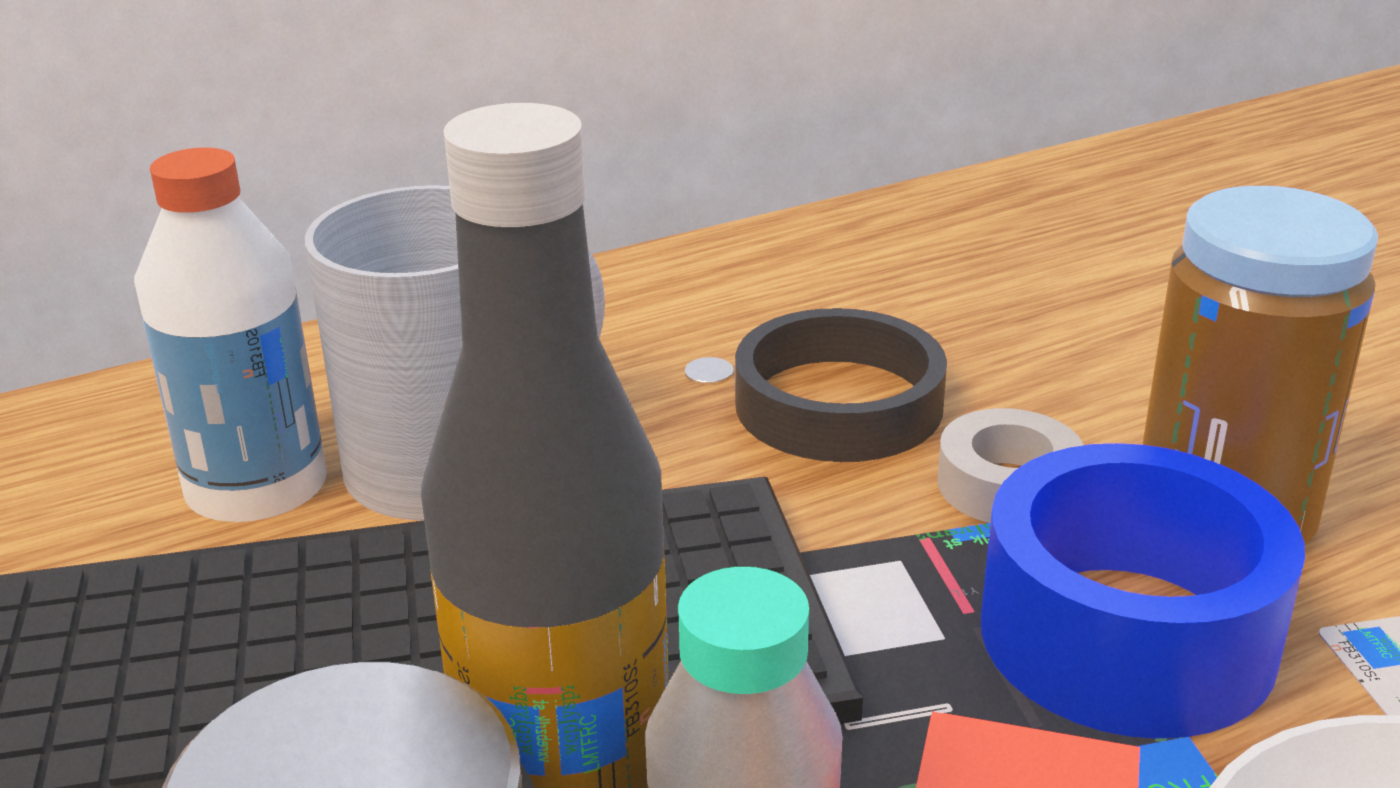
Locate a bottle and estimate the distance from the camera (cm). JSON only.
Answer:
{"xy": [543, 470], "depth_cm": 35.5}

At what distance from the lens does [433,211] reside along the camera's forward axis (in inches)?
24.61

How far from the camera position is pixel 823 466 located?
0.636 m

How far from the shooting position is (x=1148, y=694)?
488mm

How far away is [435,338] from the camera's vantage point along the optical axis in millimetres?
567

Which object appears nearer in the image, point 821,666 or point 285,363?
point 821,666

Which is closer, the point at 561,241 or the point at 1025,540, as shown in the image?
the point at 561,241

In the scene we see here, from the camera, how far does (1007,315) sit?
2.449 ft

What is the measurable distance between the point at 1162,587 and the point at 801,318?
0.687ft

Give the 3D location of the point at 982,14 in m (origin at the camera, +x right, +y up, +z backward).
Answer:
(0.185, 0.249, -1.008)

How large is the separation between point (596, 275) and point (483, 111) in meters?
0.288

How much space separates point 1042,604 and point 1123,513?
0.083 meters

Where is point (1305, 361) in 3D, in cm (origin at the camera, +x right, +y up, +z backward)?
(20.7, 1.1, -52.6)

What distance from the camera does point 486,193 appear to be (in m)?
0.329

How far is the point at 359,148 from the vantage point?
849 mm

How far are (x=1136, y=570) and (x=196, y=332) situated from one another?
14.09 inches

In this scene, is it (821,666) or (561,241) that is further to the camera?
(821,666)

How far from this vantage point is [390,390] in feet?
1.895
